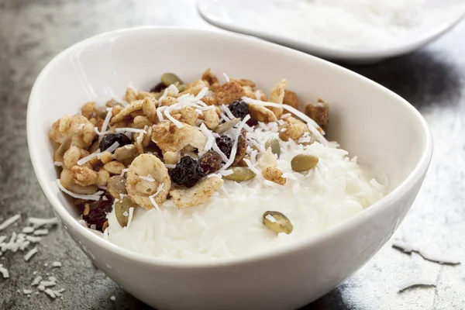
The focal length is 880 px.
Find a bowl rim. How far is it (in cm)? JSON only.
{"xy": [240, 259], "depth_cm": 26.3}
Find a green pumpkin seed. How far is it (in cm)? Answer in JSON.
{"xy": [240, 174], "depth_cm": 31.6}
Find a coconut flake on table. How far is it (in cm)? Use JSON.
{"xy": [415, 284], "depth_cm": 33.9}
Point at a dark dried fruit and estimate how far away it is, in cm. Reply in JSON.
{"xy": [98, 211], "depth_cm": 31.9}
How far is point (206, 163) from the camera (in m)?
0.314
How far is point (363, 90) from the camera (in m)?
0.345
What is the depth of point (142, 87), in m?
0.387
